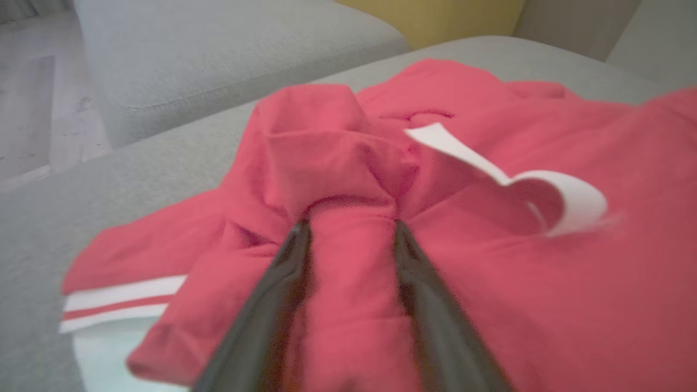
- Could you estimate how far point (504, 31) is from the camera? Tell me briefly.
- About 648 mm from the camera.
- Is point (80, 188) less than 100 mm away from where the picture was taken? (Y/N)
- N
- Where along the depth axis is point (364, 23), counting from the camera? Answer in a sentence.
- I'd say 522 mm.
